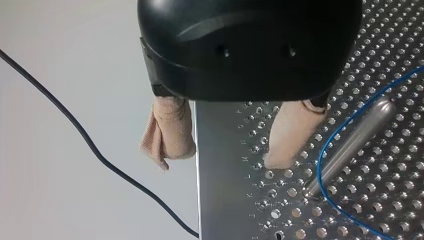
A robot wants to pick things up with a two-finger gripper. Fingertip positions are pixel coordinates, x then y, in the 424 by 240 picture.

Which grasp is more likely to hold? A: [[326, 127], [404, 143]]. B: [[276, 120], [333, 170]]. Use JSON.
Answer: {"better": "A", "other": "misses"}

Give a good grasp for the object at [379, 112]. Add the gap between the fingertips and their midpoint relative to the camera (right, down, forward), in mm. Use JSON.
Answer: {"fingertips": [[332, 147], [396, 118]], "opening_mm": 50, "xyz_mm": [96, 2, 194]}

